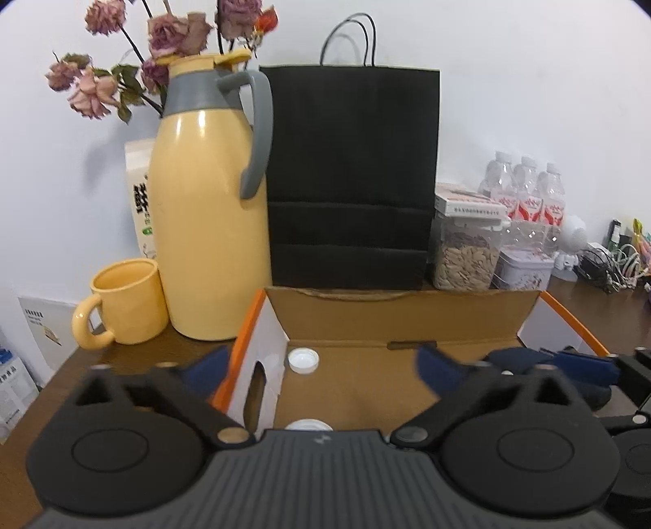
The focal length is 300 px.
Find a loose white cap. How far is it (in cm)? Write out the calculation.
Location: (303, 360)
Opposite edges: (287, 361), (319, 361)
Size in the image = 319 - 287 = 32 px
True size ≈ 3.1 cm
Depth = focal length · true size / size in the image = 300 · 3.1 / 32 = 29.1 cm
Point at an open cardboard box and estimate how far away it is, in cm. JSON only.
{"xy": [407, 321], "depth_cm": 31.2}
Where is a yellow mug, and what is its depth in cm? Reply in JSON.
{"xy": [121, 303], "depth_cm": 28.5}
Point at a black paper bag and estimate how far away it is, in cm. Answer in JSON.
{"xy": [351, 174], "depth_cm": 39.8}
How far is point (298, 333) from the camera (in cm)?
31.9
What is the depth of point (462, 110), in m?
0.442
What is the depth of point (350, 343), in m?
0.321
